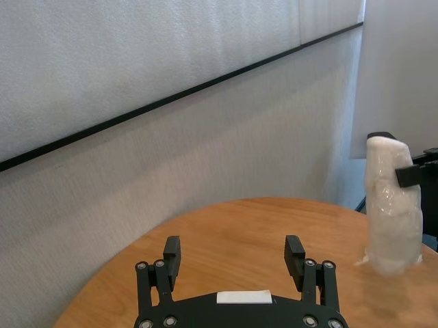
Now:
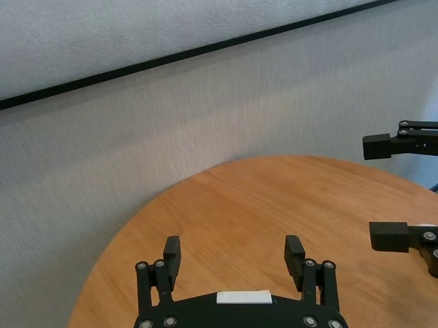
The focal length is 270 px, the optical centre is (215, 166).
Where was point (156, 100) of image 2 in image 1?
[77, 175]
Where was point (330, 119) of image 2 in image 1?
[257, 160]
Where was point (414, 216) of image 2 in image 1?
[341, 236]
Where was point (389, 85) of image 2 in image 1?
[299, 122]
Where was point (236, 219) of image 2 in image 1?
[182, 280]
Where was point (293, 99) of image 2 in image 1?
[218, 149]
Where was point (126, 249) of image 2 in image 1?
out of view
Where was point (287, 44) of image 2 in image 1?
[200, 103]
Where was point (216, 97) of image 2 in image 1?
[142, 160]
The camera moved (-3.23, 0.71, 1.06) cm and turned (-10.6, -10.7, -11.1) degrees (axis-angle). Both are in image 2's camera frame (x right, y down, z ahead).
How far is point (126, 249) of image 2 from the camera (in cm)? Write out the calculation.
Match in image 1: out of view, so can't triangulate
Depth by eye ≈ 43.3 cm
